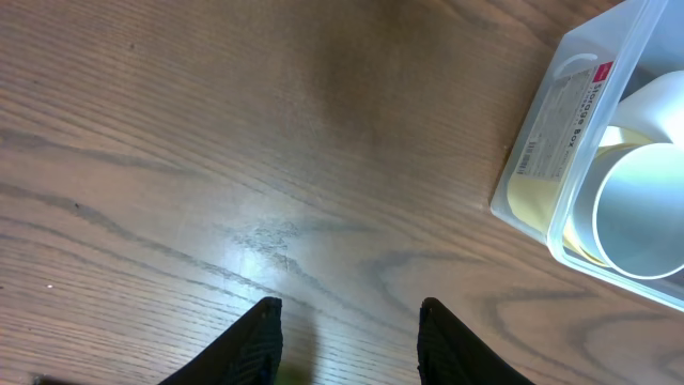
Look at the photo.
1. What is the separation between the fingertips and the container near (x=623, y=48)? Roughly is fine. Tell me briefly.
The container near (x=623, y=48) lies roughly 22 centimetres from the fingertips.
2. Required end-effector translation to the red-printed label near (x=604, y=68)? Roughly is fine. Answer in a sentence.
To touch the red-printed label near (x=604, y=68), the robot must shift its gripper 16 centimetres right, 5 centimetres up and 15 centimetres forward.
